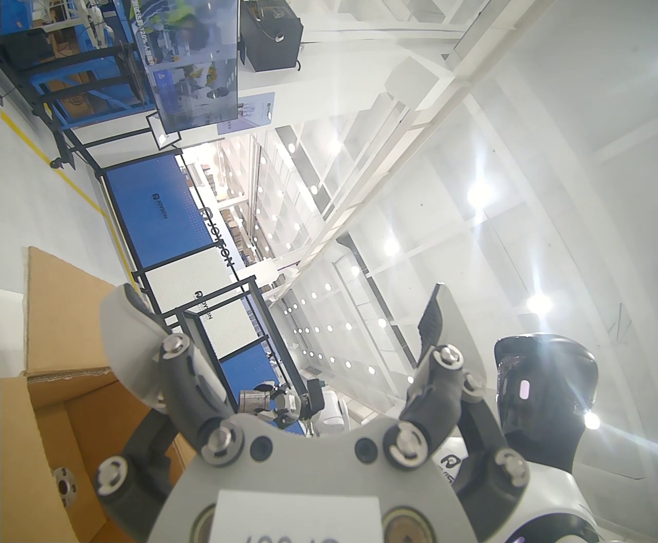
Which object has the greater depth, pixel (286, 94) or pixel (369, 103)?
pixel (369, 103)

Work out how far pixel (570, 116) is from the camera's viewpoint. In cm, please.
320 centimetres

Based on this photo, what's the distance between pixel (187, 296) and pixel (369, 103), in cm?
449 centimetres

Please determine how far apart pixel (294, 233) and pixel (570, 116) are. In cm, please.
574 centimetres

